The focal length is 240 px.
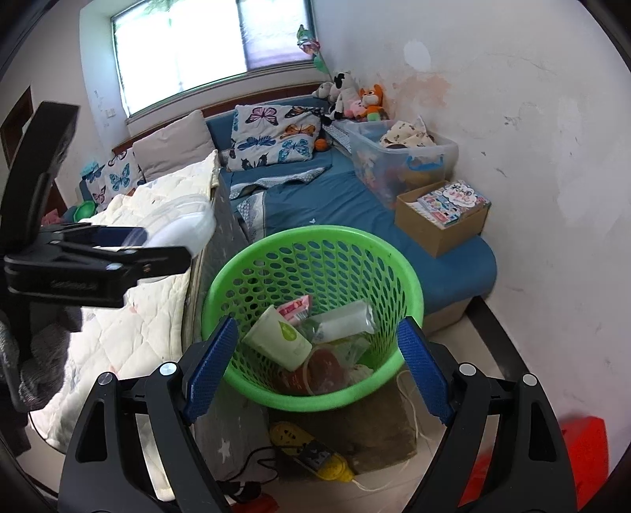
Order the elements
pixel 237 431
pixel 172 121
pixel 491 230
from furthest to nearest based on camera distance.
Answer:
pixel 172 121 → pixel 491 230 → pixel 237 431

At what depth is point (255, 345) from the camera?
31.5 centimetres

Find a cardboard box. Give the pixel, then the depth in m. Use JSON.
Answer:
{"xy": [442, 217], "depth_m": 0.670}

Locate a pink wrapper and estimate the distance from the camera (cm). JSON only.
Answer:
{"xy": [296, 308], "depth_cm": 42.9}

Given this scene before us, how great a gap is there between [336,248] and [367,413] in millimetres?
298

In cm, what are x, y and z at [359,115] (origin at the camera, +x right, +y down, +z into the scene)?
(23.8, -78.3, 120.3)

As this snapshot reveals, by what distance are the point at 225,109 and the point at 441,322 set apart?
2022 mm

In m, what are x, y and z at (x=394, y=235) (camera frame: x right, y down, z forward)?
(0.248, -0.060, 0.750)

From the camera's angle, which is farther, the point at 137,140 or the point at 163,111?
the point at 163,111

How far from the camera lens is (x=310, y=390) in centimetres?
31.8

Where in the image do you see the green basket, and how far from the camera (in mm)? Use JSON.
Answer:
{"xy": [316, 245], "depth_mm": 387}

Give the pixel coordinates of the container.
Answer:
[182, 225]

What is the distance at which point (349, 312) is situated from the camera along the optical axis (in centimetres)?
38.4

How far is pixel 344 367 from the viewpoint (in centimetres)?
37.2

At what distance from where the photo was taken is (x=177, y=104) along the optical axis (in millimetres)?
1727

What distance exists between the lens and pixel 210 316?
27.2cm

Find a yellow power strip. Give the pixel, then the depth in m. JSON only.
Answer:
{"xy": [312, 454], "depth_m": 0.250}

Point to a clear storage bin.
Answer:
(398, 158)

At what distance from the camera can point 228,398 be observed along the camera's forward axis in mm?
238

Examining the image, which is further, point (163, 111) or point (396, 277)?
point (163, 111)

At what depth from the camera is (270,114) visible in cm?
137.2

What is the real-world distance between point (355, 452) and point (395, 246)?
1.877ft

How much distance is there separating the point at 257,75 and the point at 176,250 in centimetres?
237.7
